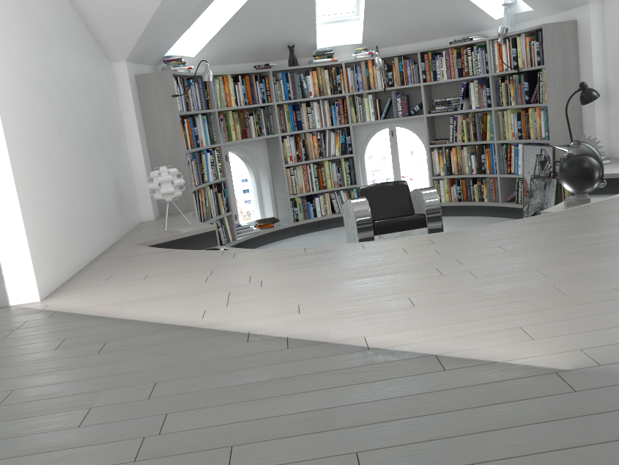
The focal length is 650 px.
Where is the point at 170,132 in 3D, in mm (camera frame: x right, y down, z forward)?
(-1341, -965, 6310)

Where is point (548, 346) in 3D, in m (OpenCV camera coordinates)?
(0.77, 0.37, 2.07)

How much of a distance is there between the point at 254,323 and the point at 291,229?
5.37m

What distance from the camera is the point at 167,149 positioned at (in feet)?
20.8

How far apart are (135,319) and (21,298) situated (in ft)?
3.18

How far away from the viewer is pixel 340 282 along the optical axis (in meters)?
3.16

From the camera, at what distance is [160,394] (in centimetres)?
213

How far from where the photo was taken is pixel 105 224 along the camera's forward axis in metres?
5.04

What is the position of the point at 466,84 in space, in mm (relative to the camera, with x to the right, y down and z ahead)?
(1855, -1739, 7568)

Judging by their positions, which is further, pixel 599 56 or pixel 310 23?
pixel 310 23

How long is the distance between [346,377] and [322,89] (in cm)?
636

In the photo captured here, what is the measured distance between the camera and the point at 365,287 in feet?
9.91

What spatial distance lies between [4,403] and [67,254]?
2000 millimetres

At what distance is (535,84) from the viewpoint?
22.5 ft

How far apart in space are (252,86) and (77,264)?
3949 millimetres

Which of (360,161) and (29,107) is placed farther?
(360,161)

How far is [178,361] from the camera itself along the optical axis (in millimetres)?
2413

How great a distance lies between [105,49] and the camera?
5.69 m

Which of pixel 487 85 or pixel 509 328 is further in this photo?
pixel 487 85

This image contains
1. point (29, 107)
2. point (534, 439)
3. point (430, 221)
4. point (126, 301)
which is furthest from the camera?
point (430, 221)

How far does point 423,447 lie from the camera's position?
1587mm

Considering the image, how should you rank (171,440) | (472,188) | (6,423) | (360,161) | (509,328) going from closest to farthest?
1. (171,440)
2. (6,423)
3. (509,328)
4. (472,188)
5. (360,161)

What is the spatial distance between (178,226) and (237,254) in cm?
165
